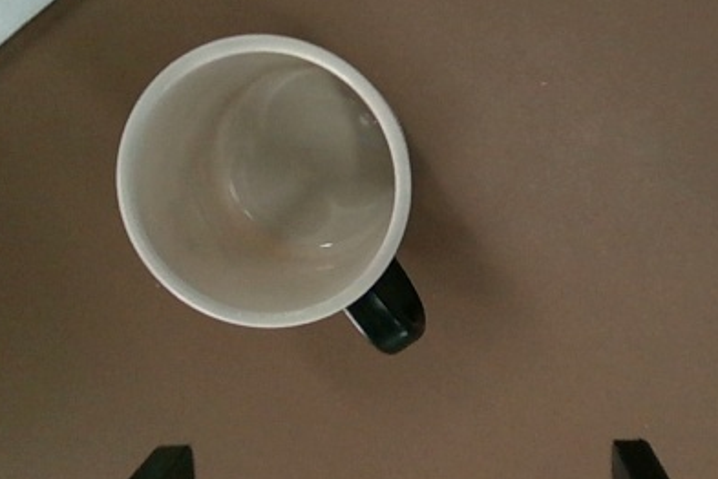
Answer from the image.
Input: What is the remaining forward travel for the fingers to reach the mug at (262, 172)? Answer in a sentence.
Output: Counting only the direction the gripper points, the mug at (262, 172) is ahead of the jaw tips by 0.156 m.
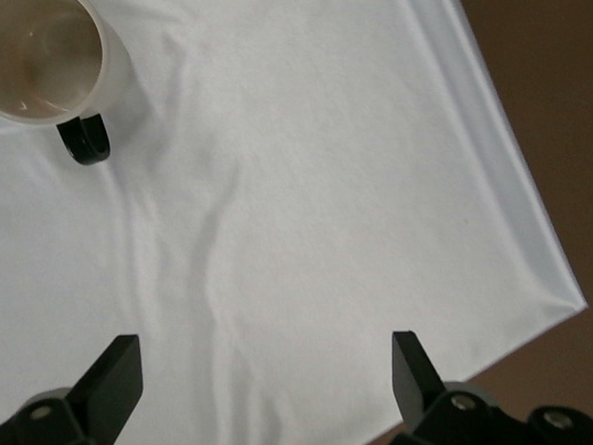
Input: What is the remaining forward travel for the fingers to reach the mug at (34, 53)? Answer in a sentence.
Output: Counting only the direction the gripper points, the mug at (34, 53) is ahead of the jaw tips by 0.193 m.
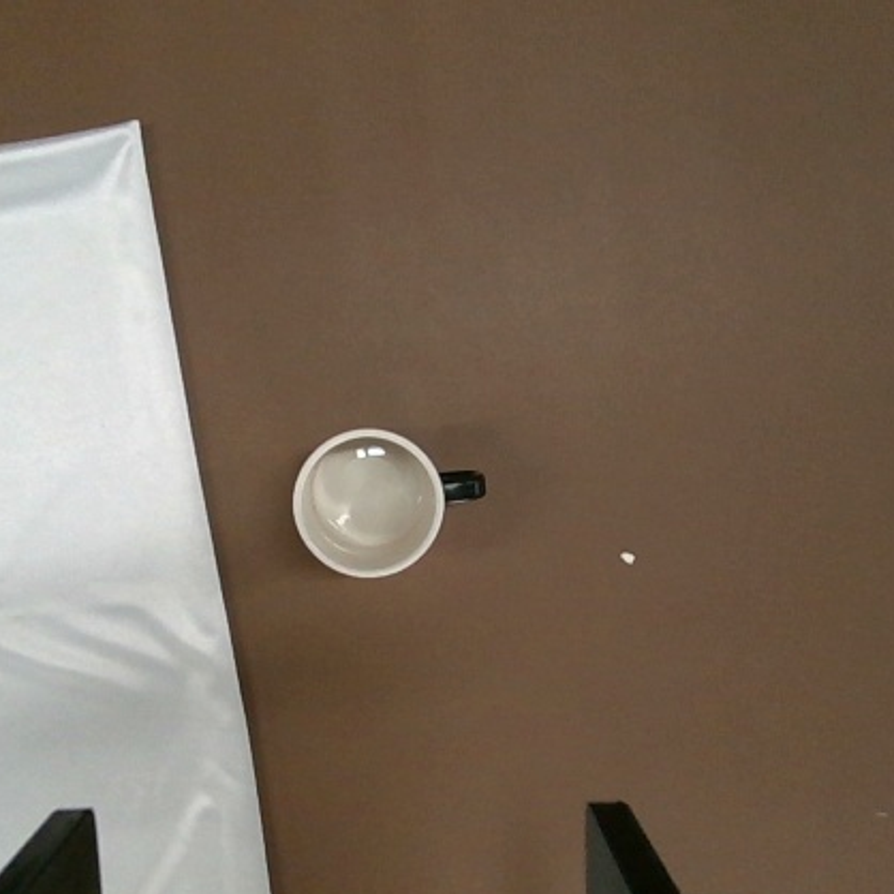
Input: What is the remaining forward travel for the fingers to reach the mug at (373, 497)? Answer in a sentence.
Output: Counting only the direction the gripper points, the mug at (373, 497) is ahead of the jaw tips by 0.436 m.
